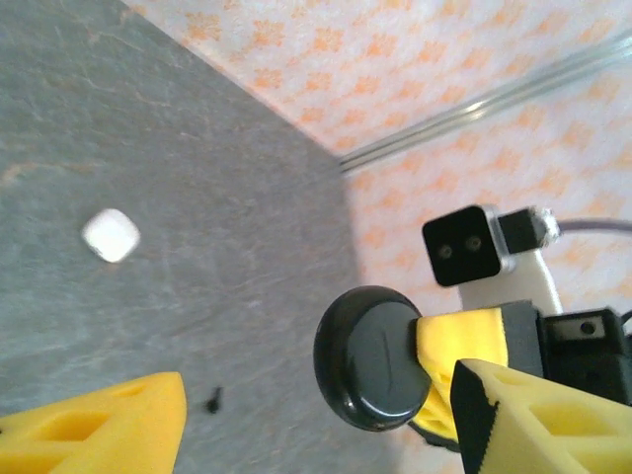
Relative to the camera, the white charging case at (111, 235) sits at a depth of 0.365 m.
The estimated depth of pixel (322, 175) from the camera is 0.832 m.
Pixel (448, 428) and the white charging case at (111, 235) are 0.330 m apart.
